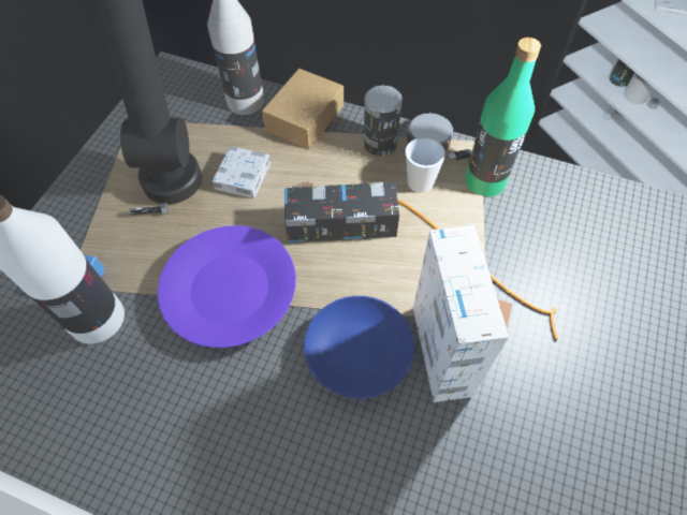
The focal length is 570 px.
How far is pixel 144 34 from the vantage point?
0.83 metres

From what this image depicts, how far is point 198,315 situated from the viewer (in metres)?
0.91

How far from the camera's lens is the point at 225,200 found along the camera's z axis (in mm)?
1034

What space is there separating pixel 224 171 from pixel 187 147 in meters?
0.08

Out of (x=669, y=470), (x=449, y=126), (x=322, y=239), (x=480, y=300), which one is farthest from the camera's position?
(x=449, y=126)

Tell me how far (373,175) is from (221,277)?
13.32 inches

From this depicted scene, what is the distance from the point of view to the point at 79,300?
0.79m

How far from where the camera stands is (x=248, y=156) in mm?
1052

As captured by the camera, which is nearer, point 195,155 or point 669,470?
point 669,470

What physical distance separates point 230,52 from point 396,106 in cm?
31.4

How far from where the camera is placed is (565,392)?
33.33 inches

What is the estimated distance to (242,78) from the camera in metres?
1.07

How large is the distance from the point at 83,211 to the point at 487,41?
75.75 inches

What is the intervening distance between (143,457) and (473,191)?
0.70 m

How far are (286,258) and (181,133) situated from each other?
27.7 centimetres

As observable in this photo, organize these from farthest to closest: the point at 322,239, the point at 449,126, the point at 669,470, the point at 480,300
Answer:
1. the point at 449,126
2. the point at 322,239
3. the point at 669,470
4. the point at 480,300

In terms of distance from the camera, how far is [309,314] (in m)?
0.92

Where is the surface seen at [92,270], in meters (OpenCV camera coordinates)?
(-0.360, 0.019, 0.813)

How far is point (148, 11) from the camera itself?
8.249 ft

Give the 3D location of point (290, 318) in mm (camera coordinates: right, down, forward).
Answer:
(-86, 98, 914)

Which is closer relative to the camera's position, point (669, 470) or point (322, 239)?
point (669, 470)

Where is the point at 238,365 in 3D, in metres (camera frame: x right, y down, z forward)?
(-0.161, 0.166, 0.874)
